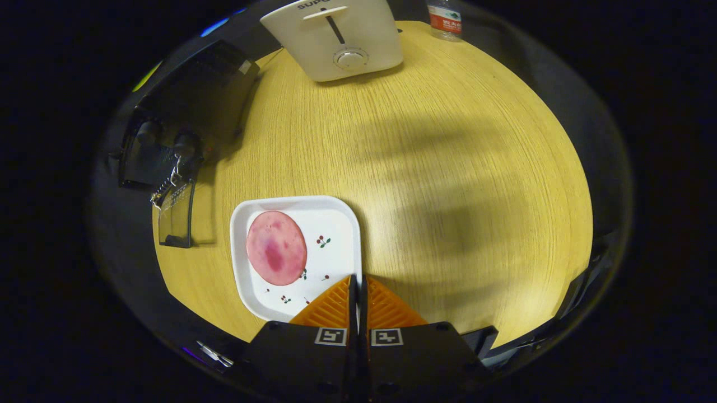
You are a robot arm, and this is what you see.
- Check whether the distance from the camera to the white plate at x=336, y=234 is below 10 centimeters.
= no
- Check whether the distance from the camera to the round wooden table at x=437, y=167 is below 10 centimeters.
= no
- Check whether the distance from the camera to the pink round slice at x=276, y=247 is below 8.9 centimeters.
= no
